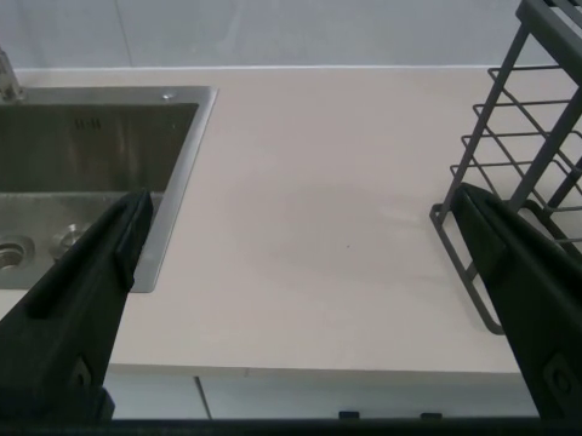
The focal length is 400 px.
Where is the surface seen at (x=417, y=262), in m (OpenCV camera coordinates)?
(0.120, 0.043, 0.382)

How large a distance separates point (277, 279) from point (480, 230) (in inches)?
10.35

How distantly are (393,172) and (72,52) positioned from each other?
1.958 feet

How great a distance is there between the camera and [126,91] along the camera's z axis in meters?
0.633

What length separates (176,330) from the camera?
0.324 meters

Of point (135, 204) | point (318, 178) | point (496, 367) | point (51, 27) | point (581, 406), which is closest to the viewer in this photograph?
point (581, 406)

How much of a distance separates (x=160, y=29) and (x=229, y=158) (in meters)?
0.329

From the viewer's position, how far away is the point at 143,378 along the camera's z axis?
12.66 inches

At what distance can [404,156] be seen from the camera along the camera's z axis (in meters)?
0.510

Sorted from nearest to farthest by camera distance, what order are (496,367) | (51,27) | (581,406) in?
(581,406) → (496,367) → (51,27)

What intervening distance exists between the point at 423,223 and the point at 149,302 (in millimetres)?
283

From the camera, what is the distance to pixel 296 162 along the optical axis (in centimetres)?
49.6

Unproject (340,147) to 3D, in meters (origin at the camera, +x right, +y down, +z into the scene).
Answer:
(0.063, -0.092, 0.525)

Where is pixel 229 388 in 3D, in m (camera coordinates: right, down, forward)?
(-0.054, 0.148, 0.338)

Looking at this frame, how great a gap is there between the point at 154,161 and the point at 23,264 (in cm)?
24.7

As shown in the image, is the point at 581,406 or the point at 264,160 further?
the point at 264,160

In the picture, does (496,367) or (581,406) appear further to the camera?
(496,367)

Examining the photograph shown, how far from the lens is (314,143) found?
1.736 ft

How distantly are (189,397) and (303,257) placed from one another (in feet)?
0.542

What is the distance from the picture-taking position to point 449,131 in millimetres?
557

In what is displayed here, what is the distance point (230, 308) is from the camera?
0.341m

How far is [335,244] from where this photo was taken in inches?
15.63
